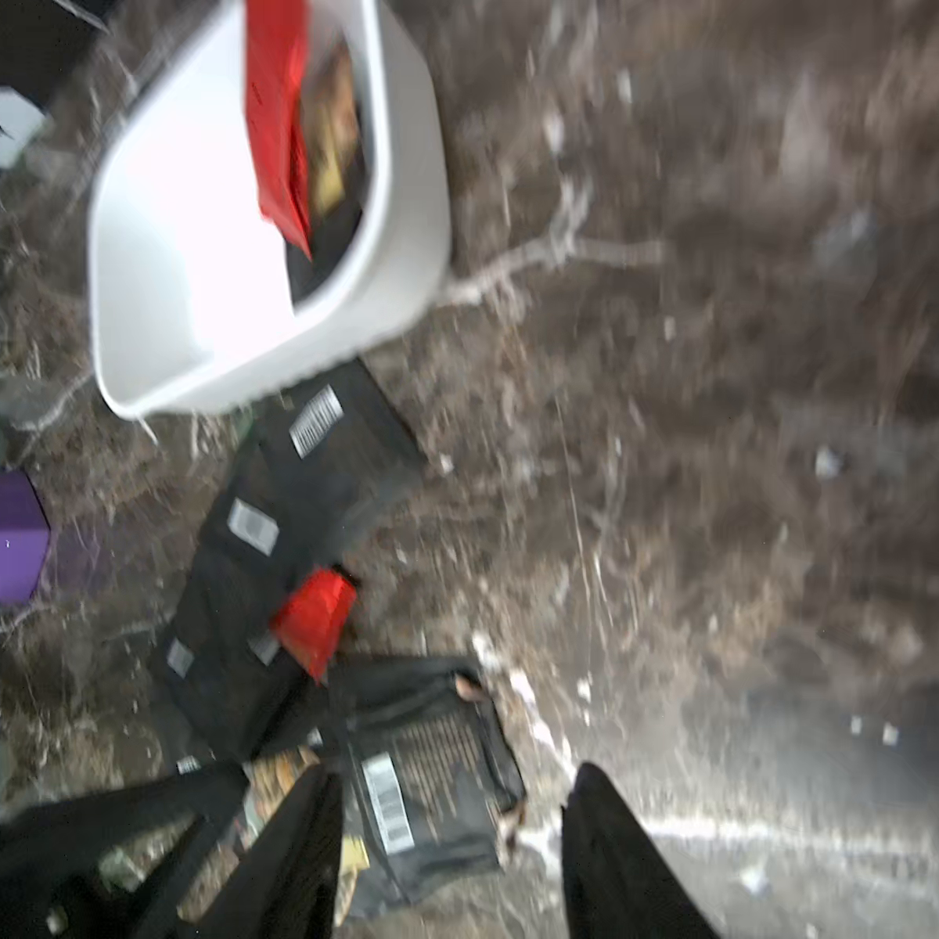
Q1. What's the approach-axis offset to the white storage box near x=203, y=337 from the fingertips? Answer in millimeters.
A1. Close to 309 mm.

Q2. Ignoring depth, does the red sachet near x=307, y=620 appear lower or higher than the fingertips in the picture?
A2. The red sachet near x=307, y=620 is higher in the picture.

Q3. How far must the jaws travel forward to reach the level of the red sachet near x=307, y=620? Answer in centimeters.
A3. About 16 cm.

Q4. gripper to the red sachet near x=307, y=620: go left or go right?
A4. Left, that's it.

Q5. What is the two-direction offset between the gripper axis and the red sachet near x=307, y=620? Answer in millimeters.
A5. The gripper should go 76 mm left and 104 mm down.

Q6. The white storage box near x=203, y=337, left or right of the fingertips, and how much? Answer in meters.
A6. About 0.17 m left.

